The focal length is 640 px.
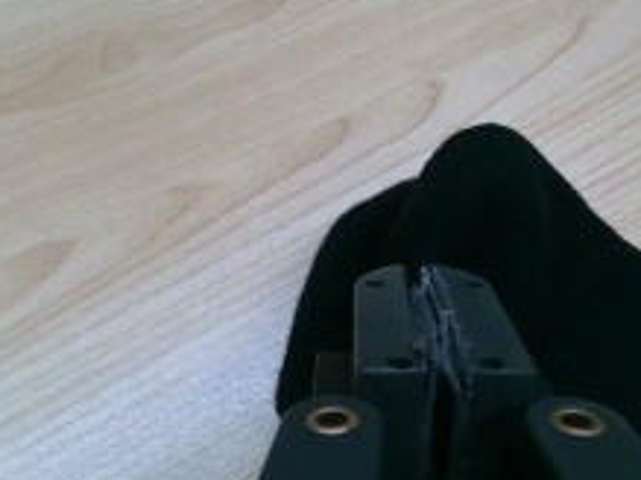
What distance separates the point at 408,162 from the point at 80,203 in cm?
8.9

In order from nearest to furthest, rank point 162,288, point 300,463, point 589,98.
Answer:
point 300,463, point 162,288, point 589,98

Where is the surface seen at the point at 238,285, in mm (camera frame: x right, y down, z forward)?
(-20, 11, 157)

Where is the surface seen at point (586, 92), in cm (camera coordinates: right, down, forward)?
(8.4, -4.7, 20.0)

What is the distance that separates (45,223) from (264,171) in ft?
0.190

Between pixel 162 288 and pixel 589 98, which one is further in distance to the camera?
pixel 589 98

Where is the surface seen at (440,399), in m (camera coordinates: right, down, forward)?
(0.016, 0.021, 0.083)

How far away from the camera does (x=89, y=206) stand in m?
0.169

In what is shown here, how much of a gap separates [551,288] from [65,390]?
0.120 metres

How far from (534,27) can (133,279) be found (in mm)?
155

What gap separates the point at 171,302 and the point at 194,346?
1.3 cm

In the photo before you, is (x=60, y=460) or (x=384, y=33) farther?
(x=384, y=33)

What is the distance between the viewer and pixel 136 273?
0.519ft

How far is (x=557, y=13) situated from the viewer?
0.221 m

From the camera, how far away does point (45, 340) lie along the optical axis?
0.148m

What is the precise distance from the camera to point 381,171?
179 mm

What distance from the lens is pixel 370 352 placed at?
0.275 feet

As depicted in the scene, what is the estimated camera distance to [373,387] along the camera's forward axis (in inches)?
3.13

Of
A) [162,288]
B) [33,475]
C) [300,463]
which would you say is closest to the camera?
[300,463]

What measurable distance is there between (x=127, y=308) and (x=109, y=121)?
6.1 cm

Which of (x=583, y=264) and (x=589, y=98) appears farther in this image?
(x=589, y=98)

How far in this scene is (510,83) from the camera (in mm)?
201

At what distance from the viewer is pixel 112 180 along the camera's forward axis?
174 millimetres
